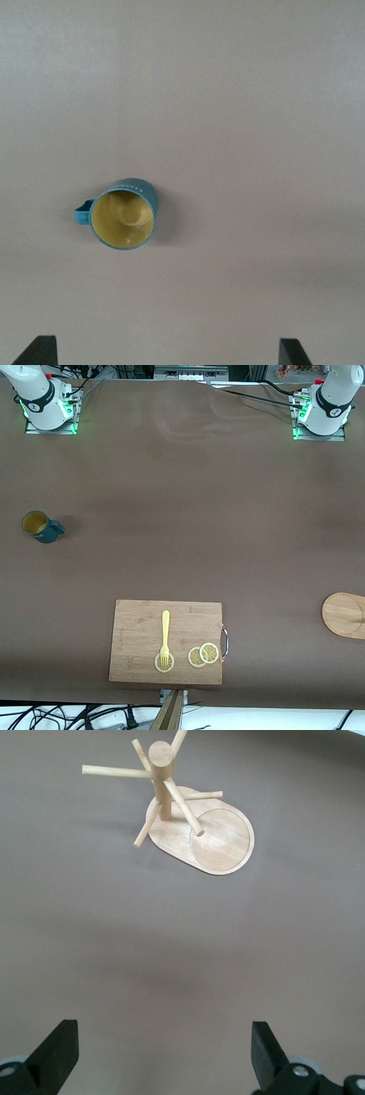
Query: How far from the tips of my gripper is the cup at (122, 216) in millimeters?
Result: 416 mm
